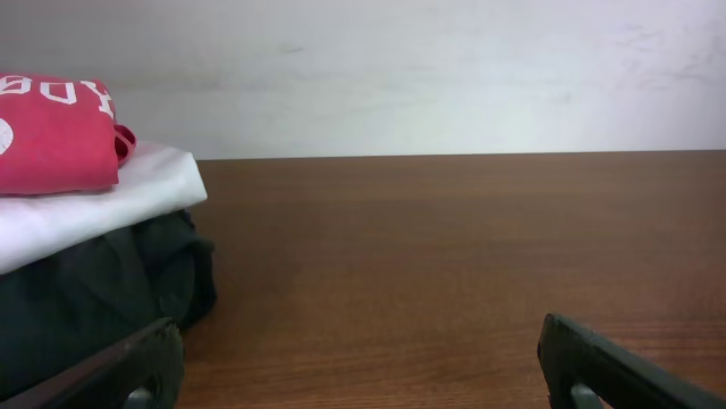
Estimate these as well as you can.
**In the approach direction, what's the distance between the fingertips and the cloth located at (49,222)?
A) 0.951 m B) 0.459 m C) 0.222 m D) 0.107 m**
D

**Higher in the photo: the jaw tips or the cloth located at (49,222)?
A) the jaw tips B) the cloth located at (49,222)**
B

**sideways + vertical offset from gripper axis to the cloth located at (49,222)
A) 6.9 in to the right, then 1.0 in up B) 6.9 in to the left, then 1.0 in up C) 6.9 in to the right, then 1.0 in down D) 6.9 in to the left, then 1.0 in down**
D

